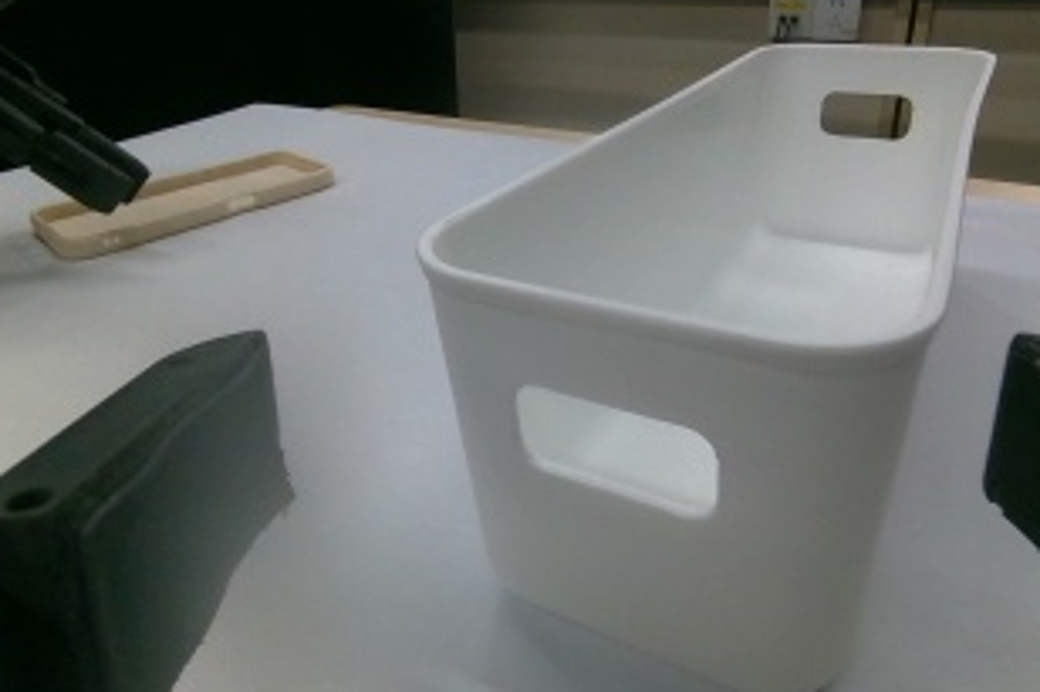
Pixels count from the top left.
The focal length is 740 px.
Q: Looking at the bin at (710, 359), how wide is it, in centimeters? Digits only.
A: 9.3
